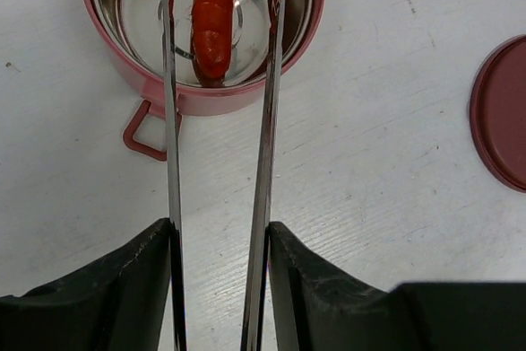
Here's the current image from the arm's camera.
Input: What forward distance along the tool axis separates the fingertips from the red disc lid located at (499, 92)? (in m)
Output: Approximately 0.172 meters
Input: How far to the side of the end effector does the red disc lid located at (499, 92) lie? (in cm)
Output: 23.2 centimeters right
